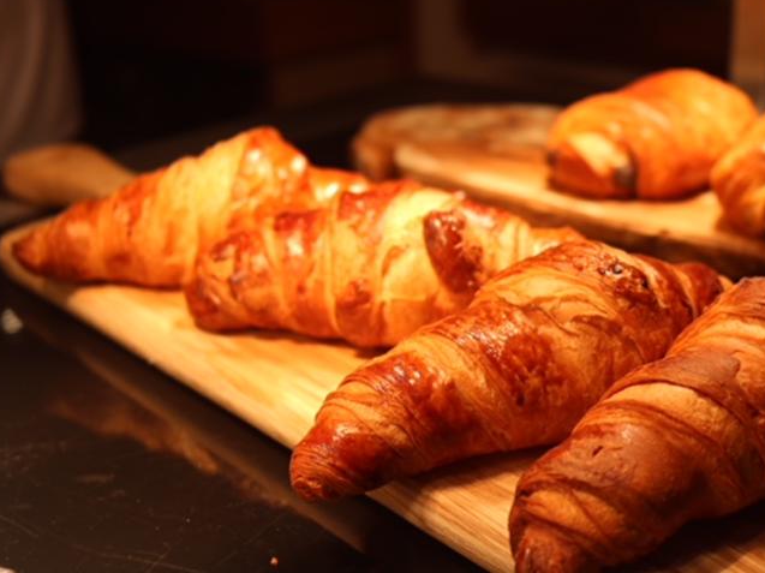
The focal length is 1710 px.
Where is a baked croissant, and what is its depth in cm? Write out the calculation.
Position in the image: (500, 368)
Edge pixels: (291, 476), (705, 267)
Size in pixels = √((705 - 291)² + (476 - 267)²) = 464 px
Physical size ≈ 14.0 cm
Distance from the camera = focal length × physical size / size in pixels = 1710 × 14.0 / 464 = 51.6 cm
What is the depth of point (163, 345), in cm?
61.0
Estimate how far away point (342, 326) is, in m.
0.586
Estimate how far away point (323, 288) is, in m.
0.589
